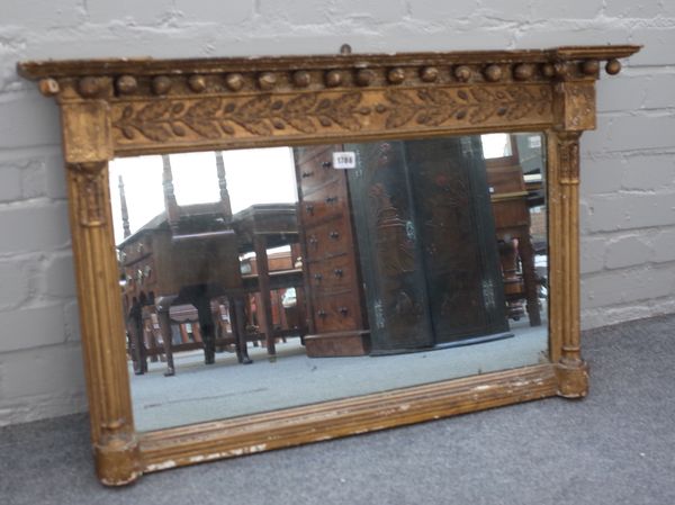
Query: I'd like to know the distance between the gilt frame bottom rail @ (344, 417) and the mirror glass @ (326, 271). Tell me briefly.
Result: The gilt frame bottom rail @ (344, 417) and the mirror glass @ (326, 271) are 23cm apart.
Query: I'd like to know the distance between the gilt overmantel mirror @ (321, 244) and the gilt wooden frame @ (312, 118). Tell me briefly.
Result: The gilt overmantel mirror @ (321, 244) and the gilt wooden frame @ (312, 118) are 20cm apart.
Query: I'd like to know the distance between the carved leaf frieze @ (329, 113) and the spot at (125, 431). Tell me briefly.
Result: The carved leaf frieze @ (329, 113) and the spot at (125, 431) are 56cm apart.
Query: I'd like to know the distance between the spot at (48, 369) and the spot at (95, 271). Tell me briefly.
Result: The spot at (48, 369) and the spot at (95, 271) are 25cm apart.
